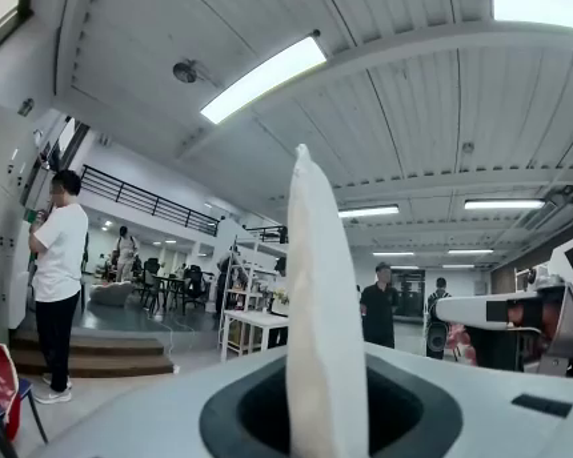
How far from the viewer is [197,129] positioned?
2.386 meters

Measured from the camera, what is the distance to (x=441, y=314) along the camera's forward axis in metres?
0.157

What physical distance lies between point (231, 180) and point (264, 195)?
2.424 ft

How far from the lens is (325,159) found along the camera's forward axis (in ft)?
8.524

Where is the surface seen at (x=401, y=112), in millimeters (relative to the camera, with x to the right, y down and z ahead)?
(1065, -1163, 1619)

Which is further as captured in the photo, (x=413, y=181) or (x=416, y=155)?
(x=413, y=181)

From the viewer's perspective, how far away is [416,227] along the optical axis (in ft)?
13.245

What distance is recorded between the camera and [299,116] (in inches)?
78.40

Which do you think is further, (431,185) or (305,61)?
(431,185)

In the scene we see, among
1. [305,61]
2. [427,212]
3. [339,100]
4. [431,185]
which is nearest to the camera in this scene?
[305,61]

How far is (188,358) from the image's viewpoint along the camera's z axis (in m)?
2.349

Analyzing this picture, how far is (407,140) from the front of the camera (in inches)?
76.16

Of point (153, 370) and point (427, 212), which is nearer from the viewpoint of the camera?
point (153, 370)

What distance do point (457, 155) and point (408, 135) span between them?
0.744 metres

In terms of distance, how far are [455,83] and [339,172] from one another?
185.9 centimetres

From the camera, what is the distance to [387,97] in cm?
152.2

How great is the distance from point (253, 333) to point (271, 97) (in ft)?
10.056

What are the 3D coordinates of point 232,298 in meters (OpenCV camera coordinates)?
(-0.968, 1.207, 3.419)

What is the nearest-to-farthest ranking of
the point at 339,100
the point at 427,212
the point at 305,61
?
the point at 305,61
the point at 339,100
the point at 427,212

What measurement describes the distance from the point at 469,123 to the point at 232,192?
348.8 centimetres

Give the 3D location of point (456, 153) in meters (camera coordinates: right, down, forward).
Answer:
(1.983, -0.964, 1.839)

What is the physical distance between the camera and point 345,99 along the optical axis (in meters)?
1.662

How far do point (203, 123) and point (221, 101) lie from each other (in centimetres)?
92.2
